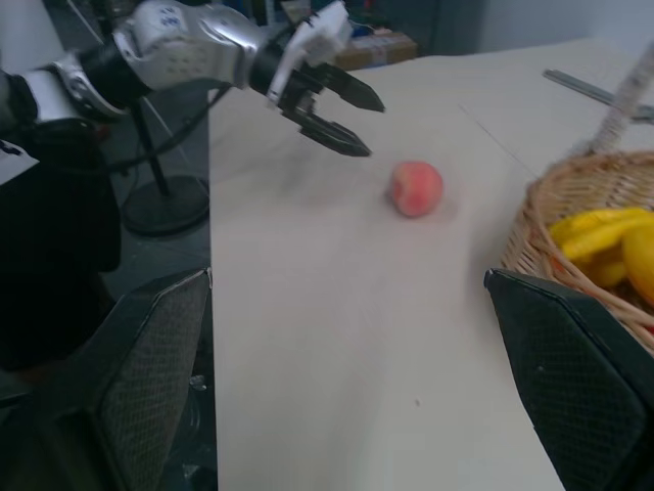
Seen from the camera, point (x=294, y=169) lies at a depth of 50 centimetres.
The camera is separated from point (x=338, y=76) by 37 centimetres.
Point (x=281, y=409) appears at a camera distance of 28 centimetres.
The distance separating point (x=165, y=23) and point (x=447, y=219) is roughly 31 centimetres.
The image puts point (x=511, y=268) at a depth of 32 centimetres.
